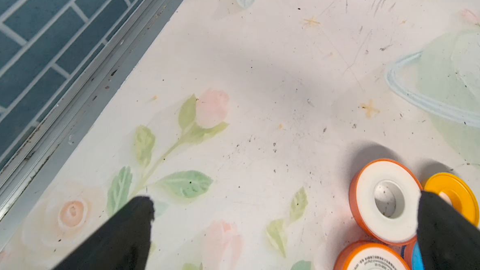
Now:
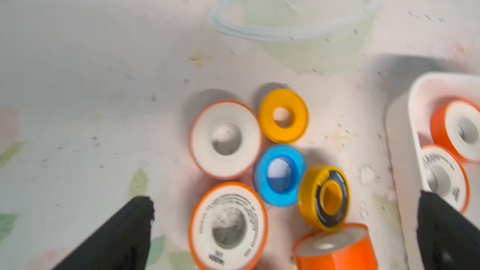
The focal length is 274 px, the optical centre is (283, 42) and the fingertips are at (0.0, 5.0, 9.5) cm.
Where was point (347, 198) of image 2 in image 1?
out of view
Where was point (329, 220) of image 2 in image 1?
out of view
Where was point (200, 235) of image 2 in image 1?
out of view
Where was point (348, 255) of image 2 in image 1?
out of view
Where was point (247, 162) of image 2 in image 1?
[407, 234]
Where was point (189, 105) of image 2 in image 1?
[353, 149]
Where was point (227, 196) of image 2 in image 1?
[381, 260]
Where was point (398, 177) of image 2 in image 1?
out of view
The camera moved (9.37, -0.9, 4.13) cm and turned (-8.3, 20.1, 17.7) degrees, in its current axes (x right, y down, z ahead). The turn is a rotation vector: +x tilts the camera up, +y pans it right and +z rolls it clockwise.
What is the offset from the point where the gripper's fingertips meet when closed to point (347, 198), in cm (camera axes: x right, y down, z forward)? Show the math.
In image 1: out of view, so can't triangulate
Estimated depth: about 27.8 cm
Right of the camera: about 6.5 cm
Down from the camera: about 14.8 cm
From the fingertips = (right, down, depth) - fingertips = (6.5, 14.8, 27.8) - (0.0, 5.0, 9.5) = (6.5, 9.8, 18.3) cm
Between the fingers? no
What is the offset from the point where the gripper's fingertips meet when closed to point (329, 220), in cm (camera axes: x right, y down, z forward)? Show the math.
In image 1: out of view, so can't triangulate
Estimated depth: about 26.3 cm
Right of the camera: about 4.4 cm
Down from the camera: about 15.9 cm
From the fingertips = (right, down, depth) - fingertips = (4.4, 15.9, 26.3) - (0.0, 5.0, 9.5) = (4.4, 10.9, 16.8) cm
Between the fingers? no
